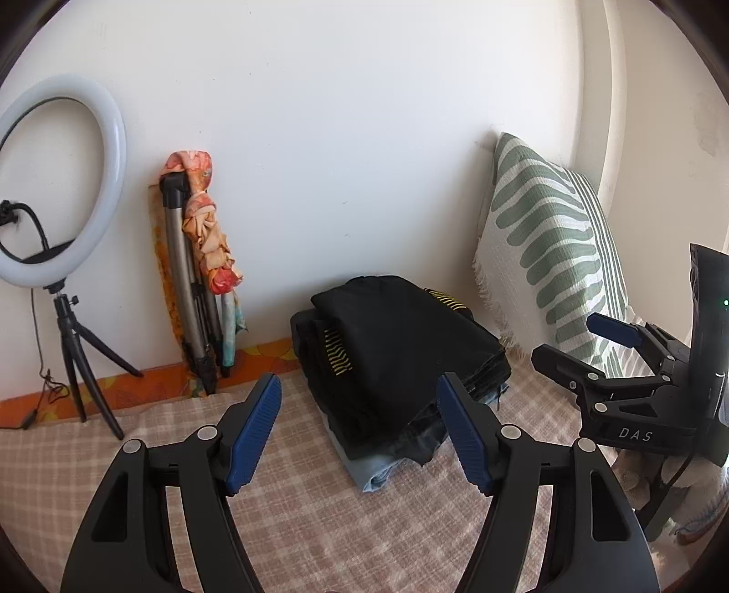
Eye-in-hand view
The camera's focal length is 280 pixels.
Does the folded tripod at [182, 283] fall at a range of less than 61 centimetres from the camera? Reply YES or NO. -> YES
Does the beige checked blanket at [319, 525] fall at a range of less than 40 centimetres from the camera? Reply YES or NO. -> YES
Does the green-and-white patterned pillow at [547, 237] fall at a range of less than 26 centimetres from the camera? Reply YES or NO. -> NO
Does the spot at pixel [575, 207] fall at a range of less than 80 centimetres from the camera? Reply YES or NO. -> YES
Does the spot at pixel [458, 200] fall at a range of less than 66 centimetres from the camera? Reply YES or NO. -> YES
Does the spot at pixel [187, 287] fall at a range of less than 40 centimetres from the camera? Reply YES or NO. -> YES
